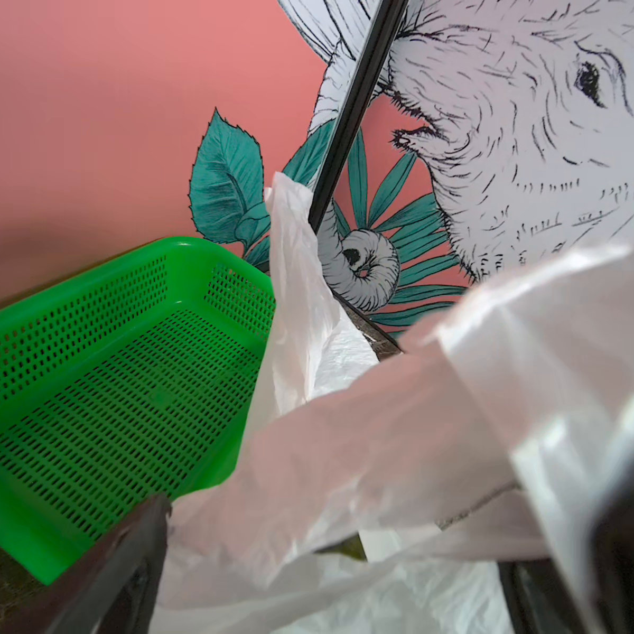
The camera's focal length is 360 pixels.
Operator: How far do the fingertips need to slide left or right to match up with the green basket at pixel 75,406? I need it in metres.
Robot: The lateral offset of the green basket at pixel 75,406 from the gripper fingertips is 0.28 metres to the left.
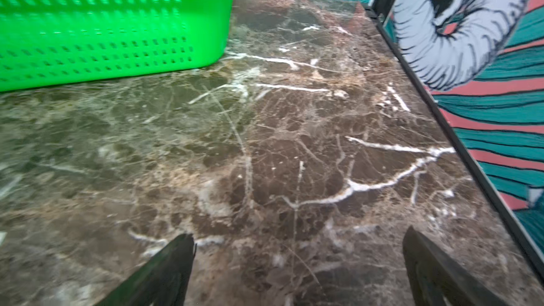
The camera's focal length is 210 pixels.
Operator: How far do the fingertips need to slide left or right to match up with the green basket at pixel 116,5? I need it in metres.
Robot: The lateral offset of the green basket at pixel 116,5 from the gripper fingertips is 0.12 metres to the left.
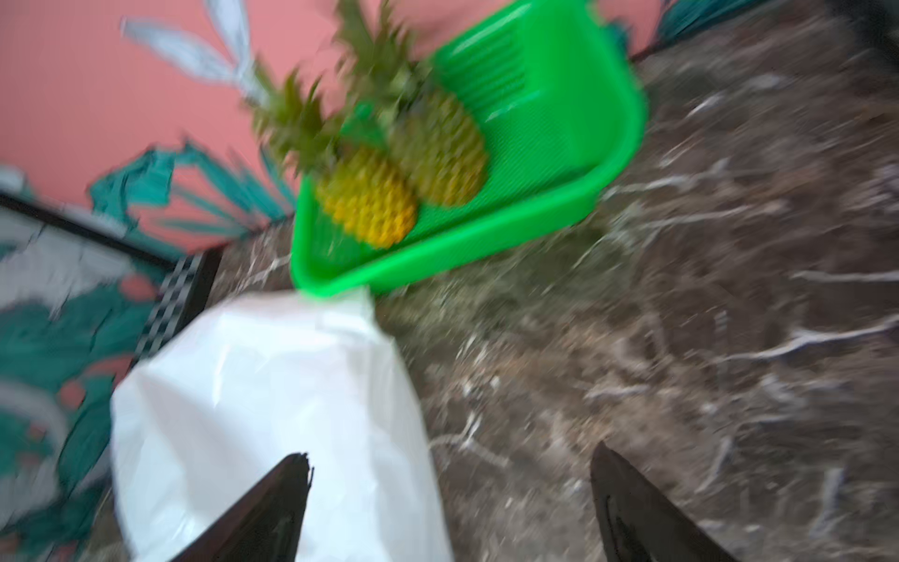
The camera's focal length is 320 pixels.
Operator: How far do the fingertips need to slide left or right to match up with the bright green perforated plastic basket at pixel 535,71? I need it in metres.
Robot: The lateral offset of the bright green perforated plastic basket at pixel 535,71 from the gripper fingertips is 0.11 metres to the right.
